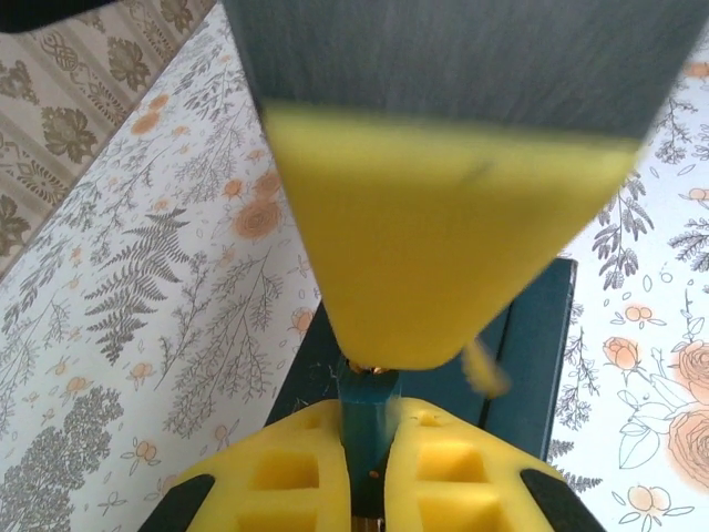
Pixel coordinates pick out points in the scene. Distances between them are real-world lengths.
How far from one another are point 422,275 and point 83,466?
13.57 inches

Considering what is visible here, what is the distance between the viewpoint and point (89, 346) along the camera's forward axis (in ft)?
1.175

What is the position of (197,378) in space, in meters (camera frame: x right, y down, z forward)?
(-0.111, 0.081, 0.311)

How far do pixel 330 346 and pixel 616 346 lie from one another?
0.606 ft

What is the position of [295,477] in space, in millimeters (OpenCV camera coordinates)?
(-10, 35, 73)

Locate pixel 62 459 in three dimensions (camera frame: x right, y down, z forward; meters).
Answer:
(-0.205, 0.137, 0.305)

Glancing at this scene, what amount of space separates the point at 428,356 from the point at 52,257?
0.494m

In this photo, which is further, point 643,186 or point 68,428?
point 68,428

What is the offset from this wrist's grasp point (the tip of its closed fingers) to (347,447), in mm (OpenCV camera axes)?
(-3, -5, -21)

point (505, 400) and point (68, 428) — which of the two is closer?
point (505, 400)

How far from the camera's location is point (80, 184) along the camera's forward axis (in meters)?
0.504

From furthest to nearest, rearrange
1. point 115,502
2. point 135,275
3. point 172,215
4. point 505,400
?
point 172,215
point 135,275
point 115,502
point 505,400

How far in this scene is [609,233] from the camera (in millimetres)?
285

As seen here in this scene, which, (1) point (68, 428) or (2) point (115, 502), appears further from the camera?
(1) point (68, 428)

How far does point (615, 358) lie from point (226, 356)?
25.1 centimetres

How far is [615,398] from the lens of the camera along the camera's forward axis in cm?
23.1

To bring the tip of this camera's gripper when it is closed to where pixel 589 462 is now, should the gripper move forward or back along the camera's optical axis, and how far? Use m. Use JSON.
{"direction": "forward", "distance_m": 0.125}

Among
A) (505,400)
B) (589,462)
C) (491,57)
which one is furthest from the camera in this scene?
(589,462)

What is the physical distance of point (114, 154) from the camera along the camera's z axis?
1.715ft

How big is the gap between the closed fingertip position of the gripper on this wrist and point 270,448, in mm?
27

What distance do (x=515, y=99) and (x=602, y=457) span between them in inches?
9.49

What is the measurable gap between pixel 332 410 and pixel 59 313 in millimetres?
403

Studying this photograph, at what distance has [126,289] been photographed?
0.383 m

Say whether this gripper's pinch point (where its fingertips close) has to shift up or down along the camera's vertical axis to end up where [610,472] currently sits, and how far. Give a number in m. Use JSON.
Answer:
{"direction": "down", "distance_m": 0.068}

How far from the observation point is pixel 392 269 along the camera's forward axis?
0.154 feet

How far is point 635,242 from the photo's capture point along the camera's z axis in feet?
0.907

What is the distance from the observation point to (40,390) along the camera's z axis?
346 millimetres
